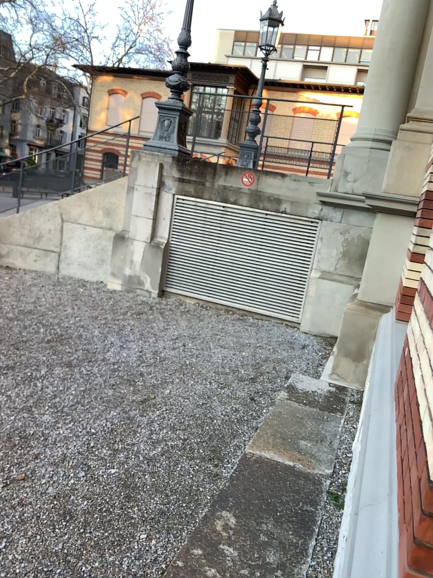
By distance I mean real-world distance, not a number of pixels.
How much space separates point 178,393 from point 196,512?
1.60 m

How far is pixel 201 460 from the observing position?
3145 millimetres

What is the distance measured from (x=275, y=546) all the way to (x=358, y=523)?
3.45 ft

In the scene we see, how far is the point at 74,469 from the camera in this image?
111 inches

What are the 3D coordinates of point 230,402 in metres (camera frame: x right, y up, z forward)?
(0.12, -1.03, 4.16)

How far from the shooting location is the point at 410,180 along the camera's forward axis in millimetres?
4555

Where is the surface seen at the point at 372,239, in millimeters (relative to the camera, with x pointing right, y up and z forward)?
(1582, 438, 4879)

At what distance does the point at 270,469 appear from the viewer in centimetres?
311

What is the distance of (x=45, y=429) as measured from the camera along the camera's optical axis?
127 inches

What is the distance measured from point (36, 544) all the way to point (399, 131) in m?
4.45

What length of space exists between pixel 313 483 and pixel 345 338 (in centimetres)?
215

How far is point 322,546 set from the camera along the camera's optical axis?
2.46 meters

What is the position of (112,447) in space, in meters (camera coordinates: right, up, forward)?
(-0.67, -1.06, 3.13)

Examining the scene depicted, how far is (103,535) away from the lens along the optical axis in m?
2.35

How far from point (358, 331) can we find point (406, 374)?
2.67 m

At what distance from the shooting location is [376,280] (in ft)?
15.9

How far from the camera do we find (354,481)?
5.94ft

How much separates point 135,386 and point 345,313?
7.33ft
